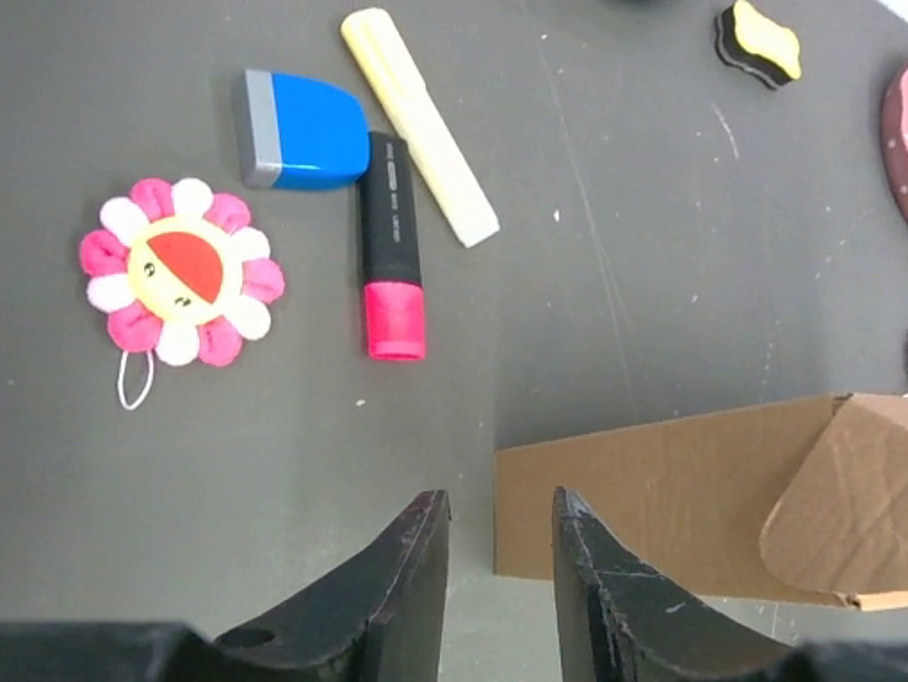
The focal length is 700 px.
<question>If the brown cardboard box seen at (837,501) were nudged toward the picture's centre line, which way would it travel, right or left?</question>
<answer>Left</answer>
<question>If someone blew on the brown cardboard box seen at (837,501) from the side facing away from the middle of the photo, which way would it drift in the image, right or left?</question>
<answer>Left</answer>
